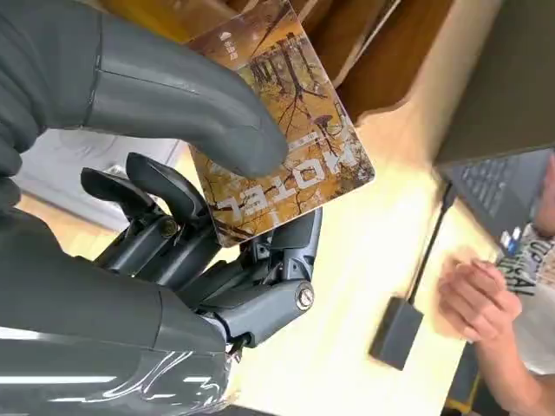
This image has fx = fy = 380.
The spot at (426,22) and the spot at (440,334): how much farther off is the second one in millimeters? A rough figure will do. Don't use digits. Two hundred sixty-five millimetres.
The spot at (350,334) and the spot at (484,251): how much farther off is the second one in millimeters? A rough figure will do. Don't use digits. One hundred forty-four millimetres.
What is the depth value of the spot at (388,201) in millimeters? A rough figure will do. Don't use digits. Three hundred ninety-three millimetres.
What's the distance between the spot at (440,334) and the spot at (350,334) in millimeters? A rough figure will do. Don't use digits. One hundred seventy-two millimetres.
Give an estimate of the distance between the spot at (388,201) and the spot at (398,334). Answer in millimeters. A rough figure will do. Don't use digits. One hundred forty-five millimetres.
